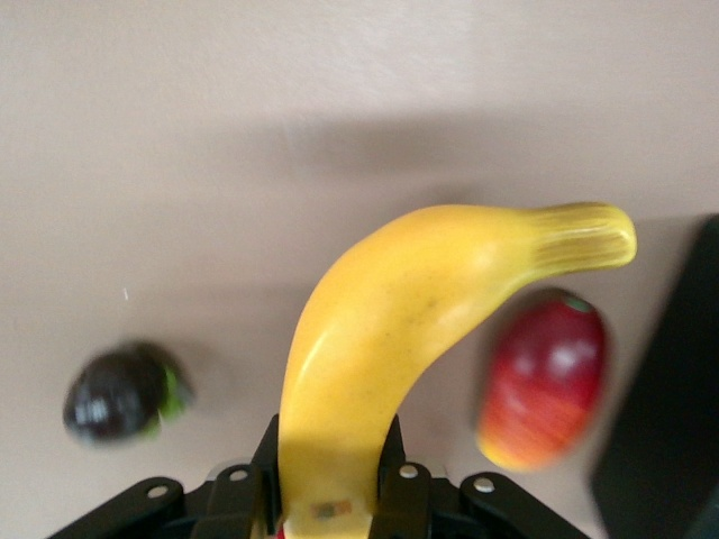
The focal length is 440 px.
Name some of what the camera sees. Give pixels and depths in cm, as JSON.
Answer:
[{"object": "banana", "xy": [428, 292], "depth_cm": 11.1}]

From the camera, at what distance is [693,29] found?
20.9 centimetres

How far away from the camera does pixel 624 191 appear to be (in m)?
0.242

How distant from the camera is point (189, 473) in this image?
355mm

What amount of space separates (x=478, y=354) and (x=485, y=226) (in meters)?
0.192

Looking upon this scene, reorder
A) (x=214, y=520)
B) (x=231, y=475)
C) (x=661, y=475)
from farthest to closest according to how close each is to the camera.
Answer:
(x=661, y=475), (x=231, y=475), (x=214, y=520)

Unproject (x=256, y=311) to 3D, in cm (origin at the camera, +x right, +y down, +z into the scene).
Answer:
(-7.0, 2.5, 28.9)

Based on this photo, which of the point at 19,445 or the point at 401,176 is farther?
the point at 19,445

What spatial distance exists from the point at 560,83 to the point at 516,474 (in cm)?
27.5

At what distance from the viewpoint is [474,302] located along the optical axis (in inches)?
4.46

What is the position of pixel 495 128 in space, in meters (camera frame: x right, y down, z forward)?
(0.072, -0.078, 0.233)

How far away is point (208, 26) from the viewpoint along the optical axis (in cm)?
22.3

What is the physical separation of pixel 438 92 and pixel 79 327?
284mm

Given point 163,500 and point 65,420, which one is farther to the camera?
point 65,420

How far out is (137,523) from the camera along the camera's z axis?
9.7 cm

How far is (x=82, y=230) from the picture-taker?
0.274 m

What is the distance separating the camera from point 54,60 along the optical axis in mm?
235

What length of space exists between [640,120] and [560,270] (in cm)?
16.2
